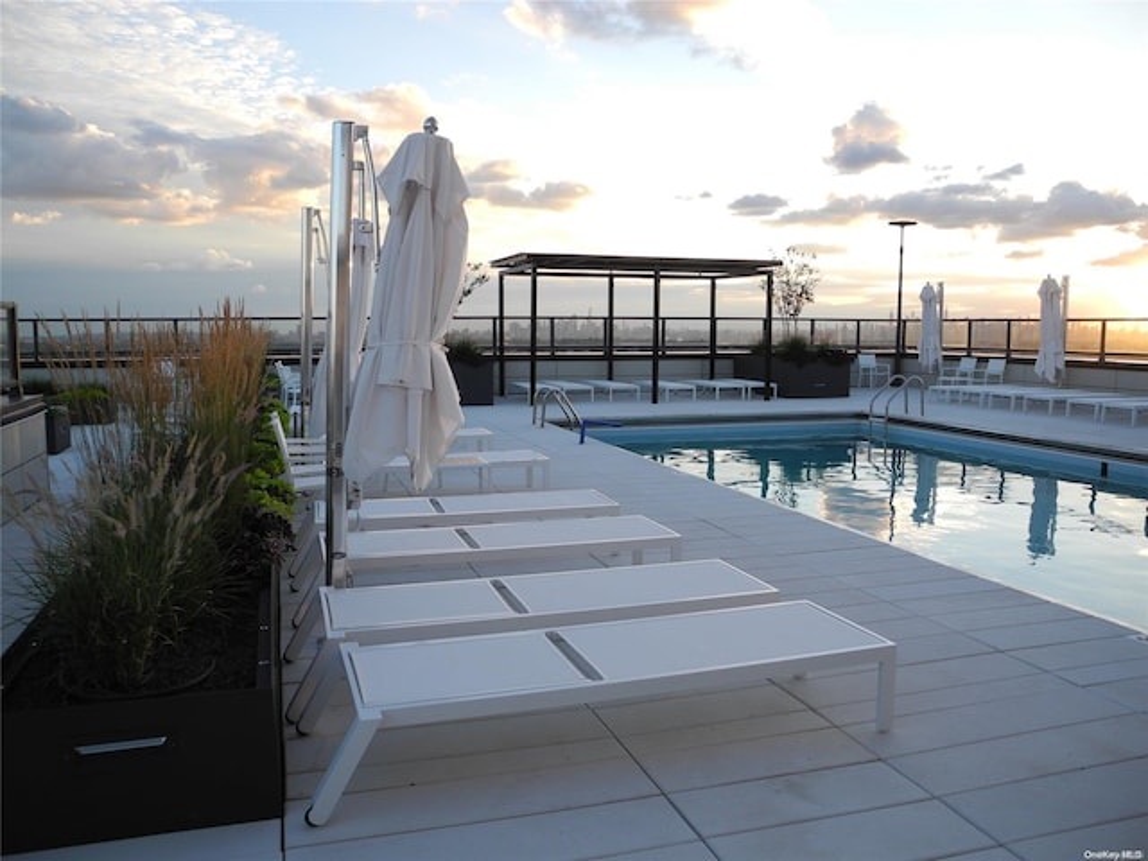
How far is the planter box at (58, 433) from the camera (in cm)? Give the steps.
Edges: (57, 405), (59, 454)
Physical size ≈ 41.5 cm
Size in the image = √((59 − 57)² + (454 − 405)²) = 49 px
Focal length ≈ 950 px
Distance from the camera = focal length × physical size ÷ size in the image = 950 × 41.5 ÷ 49 = 804.6 cm
